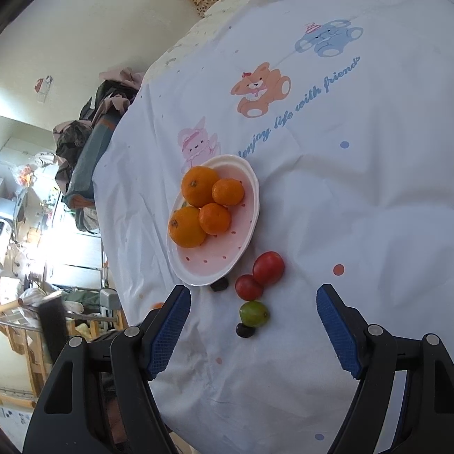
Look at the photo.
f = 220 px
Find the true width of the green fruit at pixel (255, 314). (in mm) 33 mm
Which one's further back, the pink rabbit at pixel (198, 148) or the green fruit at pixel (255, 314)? The pink rabbit
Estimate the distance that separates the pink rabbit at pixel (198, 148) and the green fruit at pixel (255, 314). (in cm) 31.5 cm
